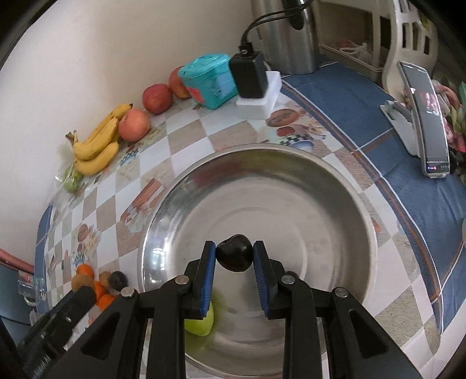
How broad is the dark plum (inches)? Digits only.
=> 1.1
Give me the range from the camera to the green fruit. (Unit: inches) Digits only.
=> 5.2
